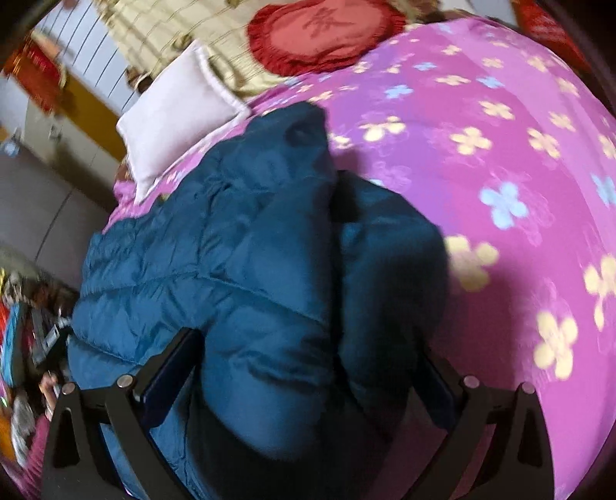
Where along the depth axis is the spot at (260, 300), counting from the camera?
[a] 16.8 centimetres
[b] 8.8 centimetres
[b]
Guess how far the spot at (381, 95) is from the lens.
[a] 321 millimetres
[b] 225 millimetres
[b]
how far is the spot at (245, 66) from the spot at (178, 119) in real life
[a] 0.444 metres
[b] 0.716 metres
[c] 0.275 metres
[c]
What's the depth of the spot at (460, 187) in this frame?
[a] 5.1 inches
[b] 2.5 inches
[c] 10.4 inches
[a]
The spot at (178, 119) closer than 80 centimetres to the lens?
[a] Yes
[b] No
[a]
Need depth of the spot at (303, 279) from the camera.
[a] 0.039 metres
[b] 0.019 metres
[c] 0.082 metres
[c]
